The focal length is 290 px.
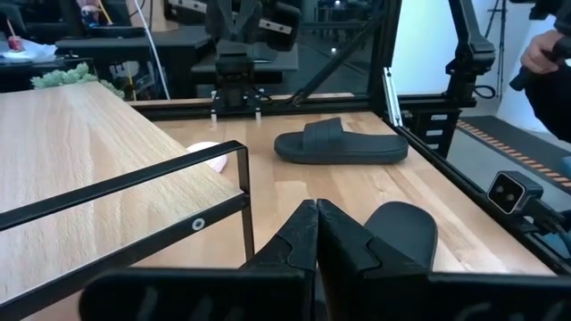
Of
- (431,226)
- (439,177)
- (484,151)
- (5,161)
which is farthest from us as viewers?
(484,151)

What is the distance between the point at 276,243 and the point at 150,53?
105.5cm

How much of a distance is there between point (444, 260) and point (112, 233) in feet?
1.061

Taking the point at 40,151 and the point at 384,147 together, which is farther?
the point at 384,147

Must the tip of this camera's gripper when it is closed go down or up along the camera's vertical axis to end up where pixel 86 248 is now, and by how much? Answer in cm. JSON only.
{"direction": "down", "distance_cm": 2.3}

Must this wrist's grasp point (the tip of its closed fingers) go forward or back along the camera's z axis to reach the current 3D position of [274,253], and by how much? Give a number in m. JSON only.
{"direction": "back", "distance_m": 0.044}

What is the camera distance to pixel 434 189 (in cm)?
44.1

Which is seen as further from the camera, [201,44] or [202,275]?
[201,44]

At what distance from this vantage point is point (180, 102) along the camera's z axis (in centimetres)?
80.8

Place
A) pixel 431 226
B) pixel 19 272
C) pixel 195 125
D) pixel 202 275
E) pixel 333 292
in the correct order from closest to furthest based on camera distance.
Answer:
pixel 202 275, pixel 333 292, pixel 19 272, pixel 431 226, pixel 195 125

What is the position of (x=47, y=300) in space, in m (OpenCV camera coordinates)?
(-0.105, 0.059, 0.125)

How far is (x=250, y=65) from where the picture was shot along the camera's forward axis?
2.202ft

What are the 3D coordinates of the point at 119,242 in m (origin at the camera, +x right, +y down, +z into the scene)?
(-0.085, 0.040, 0.145)

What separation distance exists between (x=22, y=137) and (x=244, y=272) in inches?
13.05

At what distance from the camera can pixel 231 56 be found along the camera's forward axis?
0.651m

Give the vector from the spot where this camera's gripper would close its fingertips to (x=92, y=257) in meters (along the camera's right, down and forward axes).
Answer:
(-0.103, 0.026, 0.027)

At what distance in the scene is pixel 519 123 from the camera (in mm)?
3039

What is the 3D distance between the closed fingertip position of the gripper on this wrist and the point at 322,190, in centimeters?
33.7

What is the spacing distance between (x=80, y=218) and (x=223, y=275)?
0.168 m

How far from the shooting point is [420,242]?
30.6cm

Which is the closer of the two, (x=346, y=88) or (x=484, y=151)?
(x=346, y=88)

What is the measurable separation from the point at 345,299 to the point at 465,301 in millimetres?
37

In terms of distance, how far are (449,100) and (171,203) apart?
2.672 feet

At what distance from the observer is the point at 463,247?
33.7 centimetres

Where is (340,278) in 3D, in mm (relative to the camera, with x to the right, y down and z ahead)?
(13, 28, 71)

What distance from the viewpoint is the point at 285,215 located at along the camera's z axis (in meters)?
0.393

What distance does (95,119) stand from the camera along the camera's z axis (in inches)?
11.85
